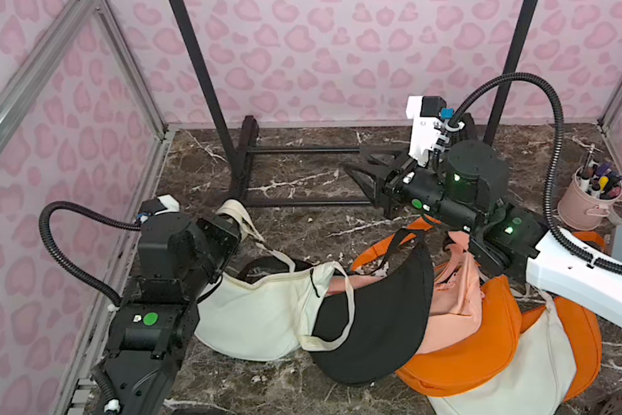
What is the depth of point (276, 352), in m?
0.839
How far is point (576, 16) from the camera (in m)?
1.041
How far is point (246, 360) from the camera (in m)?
0.849
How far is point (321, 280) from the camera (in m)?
0.822
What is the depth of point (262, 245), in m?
0.766
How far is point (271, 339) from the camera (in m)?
0.839
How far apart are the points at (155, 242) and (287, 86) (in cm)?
70.3
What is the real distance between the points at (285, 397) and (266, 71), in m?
0.722
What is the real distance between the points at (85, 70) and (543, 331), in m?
1.028
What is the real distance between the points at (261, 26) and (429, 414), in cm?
84.8
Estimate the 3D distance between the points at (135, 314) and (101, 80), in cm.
68.0
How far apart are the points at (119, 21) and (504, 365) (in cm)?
103.5
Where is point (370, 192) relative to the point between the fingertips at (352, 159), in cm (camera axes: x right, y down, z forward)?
2.6, 4.8, -2.9
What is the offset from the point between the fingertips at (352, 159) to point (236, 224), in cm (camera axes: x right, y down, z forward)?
-18.3, 10.2, 4.1
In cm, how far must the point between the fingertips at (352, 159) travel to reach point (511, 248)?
26.4
